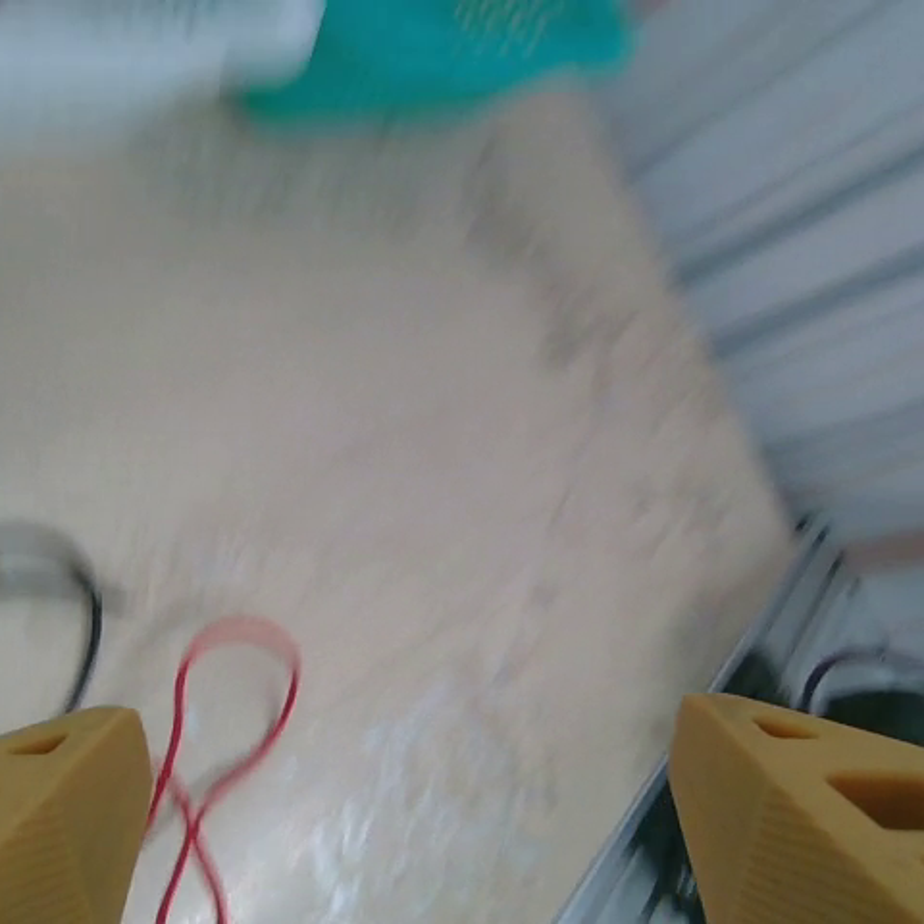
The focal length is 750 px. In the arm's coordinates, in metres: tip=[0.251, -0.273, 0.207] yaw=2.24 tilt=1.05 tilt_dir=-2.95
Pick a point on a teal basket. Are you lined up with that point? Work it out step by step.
Teal basket: at (393, 58)
Spot straight below the gripper: (9, 763)
Offset right in the picture: about 0.064 m
Offset up in the picture: about 0.259 m
Picture right, in the arm's axes = (cos(yaw), sin(yaw)) = (cos(2.24), sin(2.24)) = (-0.620, 0.784)
Picture up, in the arm's axes = (-sin(yaw), cos(yaw)) = (-0.784, -0.620)
Move = offset right * picture right + offset up * picture up = 0.064 * (-0.620, 0.784) + 0.259 * (-0.784, -0.620) = (-0.243, -0.110) m
Goal = tip + move = (0.251, -0.273) + (-0.243, -0.110) = (0.008, -0.383) m
Distance to move = sqrt((-0.243)^2 + (-0.110)^2) = 0.267 m
Lined up (within 0.02 m)? 0.267 >= 0.02, so no
